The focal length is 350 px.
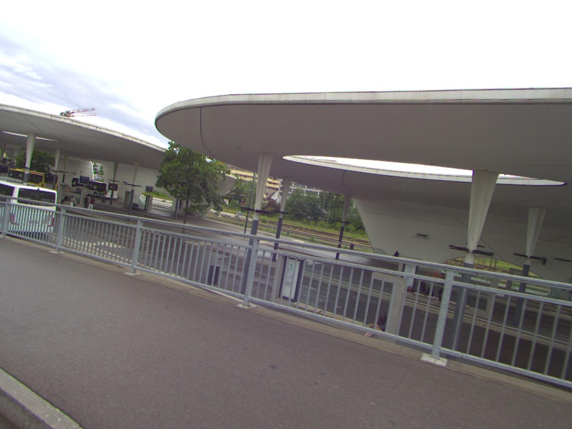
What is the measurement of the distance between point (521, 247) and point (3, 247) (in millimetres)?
43468

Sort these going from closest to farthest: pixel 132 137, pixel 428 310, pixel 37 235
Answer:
pixel 37 235 < pixel 428 310 < pixel 132 137

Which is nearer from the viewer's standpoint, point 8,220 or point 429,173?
point 8,220

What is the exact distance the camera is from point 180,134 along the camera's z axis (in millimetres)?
18074

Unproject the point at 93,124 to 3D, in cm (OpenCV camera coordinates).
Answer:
(-1376, -617, 2485)

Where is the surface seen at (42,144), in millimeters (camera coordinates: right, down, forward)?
(-30522, -8423, 43192)

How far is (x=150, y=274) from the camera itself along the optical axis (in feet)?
57.9

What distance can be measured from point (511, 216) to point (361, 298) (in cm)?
1637

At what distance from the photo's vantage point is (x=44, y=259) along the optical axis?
6.54 m

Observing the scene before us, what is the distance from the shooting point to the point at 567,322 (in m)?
25.2

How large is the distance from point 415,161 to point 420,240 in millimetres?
32230

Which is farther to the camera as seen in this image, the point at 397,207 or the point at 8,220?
the point at 397,207

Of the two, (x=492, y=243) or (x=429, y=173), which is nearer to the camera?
(x=429, y=173)

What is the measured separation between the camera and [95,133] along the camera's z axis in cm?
2524

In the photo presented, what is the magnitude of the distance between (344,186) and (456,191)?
328 inches

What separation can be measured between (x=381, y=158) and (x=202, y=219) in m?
46.2

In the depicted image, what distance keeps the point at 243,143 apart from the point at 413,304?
13.8 metres

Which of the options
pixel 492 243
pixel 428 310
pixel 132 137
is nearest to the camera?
pixel 428 310

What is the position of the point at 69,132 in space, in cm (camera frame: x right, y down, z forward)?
(-1564, -569, 2502)

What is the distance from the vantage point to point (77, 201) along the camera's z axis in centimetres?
4151

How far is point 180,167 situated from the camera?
30.9 meters

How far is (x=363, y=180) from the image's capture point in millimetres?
23995

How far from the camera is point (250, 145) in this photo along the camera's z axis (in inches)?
615
